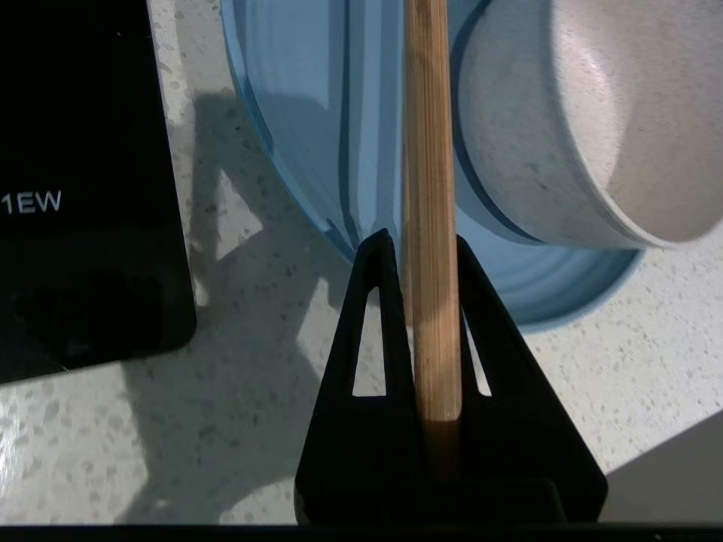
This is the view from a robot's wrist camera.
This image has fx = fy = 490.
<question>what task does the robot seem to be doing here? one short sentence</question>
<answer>It seems to be picking up or placing a wooden utensil around the dishes on a counter.</answer>
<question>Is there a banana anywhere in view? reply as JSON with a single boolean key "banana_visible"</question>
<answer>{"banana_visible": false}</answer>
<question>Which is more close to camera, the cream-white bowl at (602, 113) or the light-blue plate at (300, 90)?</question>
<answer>the light-blue plate</answer>
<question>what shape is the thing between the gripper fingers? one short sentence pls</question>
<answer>It's a long, straight, narrow stick.</answer>
